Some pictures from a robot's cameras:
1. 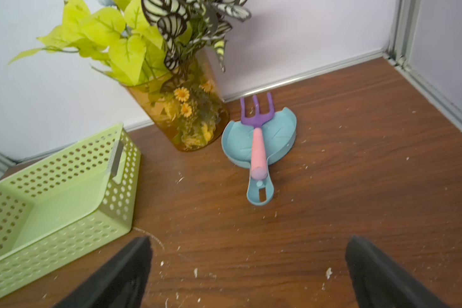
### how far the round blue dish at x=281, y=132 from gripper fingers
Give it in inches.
12.3 inches.

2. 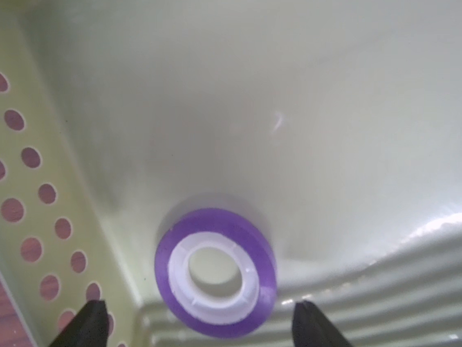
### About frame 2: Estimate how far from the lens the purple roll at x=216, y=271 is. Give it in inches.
4.8 inches.

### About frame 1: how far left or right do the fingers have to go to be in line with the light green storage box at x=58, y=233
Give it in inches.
Left by 10.7 inches.

